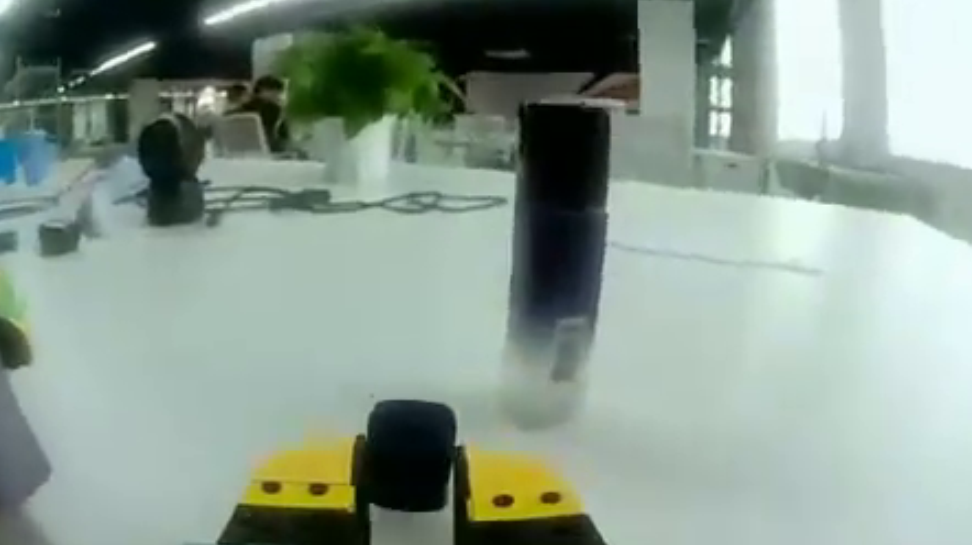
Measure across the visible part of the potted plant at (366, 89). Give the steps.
Real span ≈ 27.0 cm
Edge pixels: (313, 133), (418, 47)
Span in pixels = √((418 − 313)² + (133 − 47)²) = 136 px
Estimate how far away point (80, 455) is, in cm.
12.6
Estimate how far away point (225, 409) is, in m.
0.18
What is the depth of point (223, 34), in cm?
447.6
